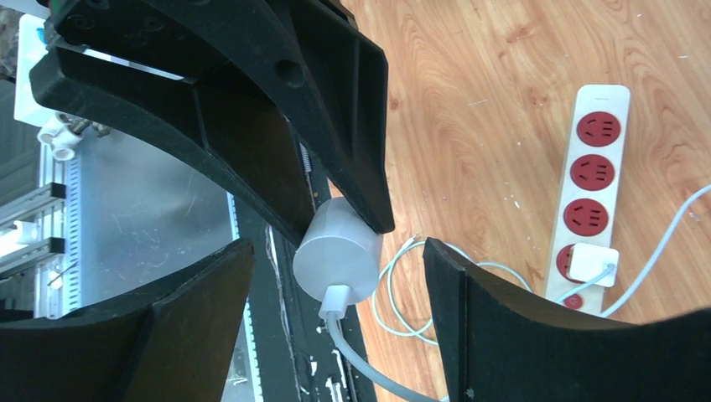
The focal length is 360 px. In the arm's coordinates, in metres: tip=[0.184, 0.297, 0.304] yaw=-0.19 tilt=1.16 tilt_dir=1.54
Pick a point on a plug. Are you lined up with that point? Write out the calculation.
Plug: pixel (337, 258)
Spot straight below the gripper: (337, 246)
Error right in the picture ≈ 0.003 m
Error up in the picture ≈ -0.006 m
Picture right, in the arm's axes = (cos(yaw), sin(yaw)) = (cos(-0.19), sin(-0.19)) = (0.982, -0.189)
Picture up, in the arm's axes = (-sin(yaw), cos(yaw)) = (0.189, 0.982)
Move = error right × picture right + error up × picture up = 0.003 × (0.982, -0.189) + (-0.006) × (0.189, 0.982) = (0.002, -0.006) m
New position = tip + move = (0.184, 0.297) + (0.002, -0.006) = (0.186, 0.291) m
Length of the move = √(0.002² + (-0.006)²) = 0.006 m
Lined up (within 0.02 m)? 0.006 < 0.02, so yes
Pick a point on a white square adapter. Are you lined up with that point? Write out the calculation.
White square adapter: pixel (589, 264)
Spot straight below the gripper: (337, 246)
Error right in the picture ≈ 0.141 m
Error up in the picture ≈ 0.005 m (measured parallel to the ground, though from here the point appears below the landing spot)
Picture right, in the arm's axes = (cos(yaw), sin(yaw)) = (cos(-0.19), sin(-0.19)) = (0.982, -0.189)
Picture up, in the arm's axes = (-sin(yaw), cos(yaw)) = (0.189, 0.982)
Move = error right × picture right + error up × picture up = 0.141 × (0.982, -0.189) + 0.005 × (0.189, 0.982) = (0.139, -0.022) m
New position = tip + move = (0.184, 0.297) + (0.139, -0.022) = (0.323, 0.275) m
Length of the move = √(0.139² + (-0.022)²) = 0.141 m
Lined up (within 0.02 m)? 0.141 ≥ 0.02, so no
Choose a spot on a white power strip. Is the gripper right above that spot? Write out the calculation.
White power strip: pixel (591, 167)
Spot straight below the gripper: (337, 246)
Error right in the picture ≈ 0.162 m
Error up in the picture ≈ 0.098 m
Picture right, in the arm's axes = (cos(yaw), sin(yaw)) = (cos(-0.19), sin(-0.19)) = (0.982, -0.189)
Picture up, in the arm's axes = (-sin(yaw), cos(yaw)) = (0.189, 0.982)
Move = error right × picture right + error up × picture up = 0.162 × (0.982, -0.189) + 0.098 × (0.189, 0.982) = (0.178, 0.066) m
New position = tip + move = (0.184, 0.297) + (0.178, 0.066) = (0.362, 0.363) m
Length of the move = √(0.178² + 0.066²) = 0.190 m
Lined up (within 0.02 m)? 0.190 ≥ 0.02, so no
